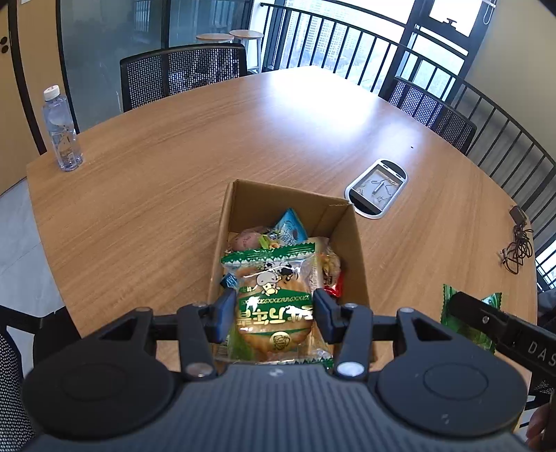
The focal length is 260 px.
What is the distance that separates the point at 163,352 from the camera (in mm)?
254

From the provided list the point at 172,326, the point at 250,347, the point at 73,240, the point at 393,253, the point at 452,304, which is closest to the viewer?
the point at 172,326

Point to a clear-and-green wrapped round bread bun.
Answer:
(274, 313)

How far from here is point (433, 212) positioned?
50.7cm

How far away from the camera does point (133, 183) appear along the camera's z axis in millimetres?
396

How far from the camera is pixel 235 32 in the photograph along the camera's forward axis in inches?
63.02

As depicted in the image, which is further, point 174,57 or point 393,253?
point 174,57

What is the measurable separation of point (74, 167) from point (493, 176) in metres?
2.063

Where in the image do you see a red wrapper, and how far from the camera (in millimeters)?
[335,286], 288 millimeters

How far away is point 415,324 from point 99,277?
0.354 m

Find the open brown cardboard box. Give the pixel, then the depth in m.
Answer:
[243,198], 0.311 m

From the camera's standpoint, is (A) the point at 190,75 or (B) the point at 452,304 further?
(A) the point at 190,75

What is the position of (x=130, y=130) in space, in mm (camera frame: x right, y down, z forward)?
(-326, -231, 484)

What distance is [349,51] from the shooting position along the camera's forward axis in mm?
1506

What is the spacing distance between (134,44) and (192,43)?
0.520 m

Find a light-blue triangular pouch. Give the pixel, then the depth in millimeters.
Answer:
(288, 228), 315 millimeters

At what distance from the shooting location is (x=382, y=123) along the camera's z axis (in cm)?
73.0

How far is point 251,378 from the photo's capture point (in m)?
0.057

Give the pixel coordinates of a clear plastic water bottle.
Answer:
(62, 132)

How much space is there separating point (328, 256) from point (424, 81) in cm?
169.4

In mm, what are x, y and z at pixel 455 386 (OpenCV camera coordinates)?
(45, 38, 44)

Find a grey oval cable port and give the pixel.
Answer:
[376,189]

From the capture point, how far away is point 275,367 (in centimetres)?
6.1
